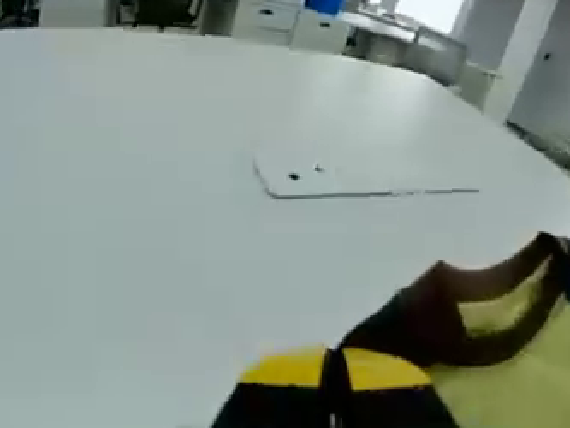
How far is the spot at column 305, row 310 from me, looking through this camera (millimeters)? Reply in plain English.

The spot at column 305, row 310 sits 212 mm from the camera.

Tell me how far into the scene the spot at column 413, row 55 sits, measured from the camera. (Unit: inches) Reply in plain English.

The spot at column 413, row 55 has a depth from the camera of 95.9 in.

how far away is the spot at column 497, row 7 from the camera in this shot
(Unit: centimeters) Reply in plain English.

The estimated depth of the spot at column 497, row 7 from the camera is 331.0 cm.

